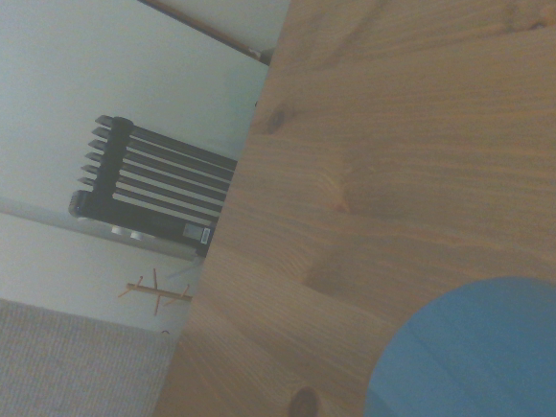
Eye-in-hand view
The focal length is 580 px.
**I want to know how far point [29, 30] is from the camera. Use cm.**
It's about 212.7 cm away.

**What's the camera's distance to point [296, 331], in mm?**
About 336 mm.

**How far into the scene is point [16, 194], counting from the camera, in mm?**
Roughly 2250 mm from the viewpoint.

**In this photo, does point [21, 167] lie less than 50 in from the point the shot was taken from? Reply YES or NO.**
NO

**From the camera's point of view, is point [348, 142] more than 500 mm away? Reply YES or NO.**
NO

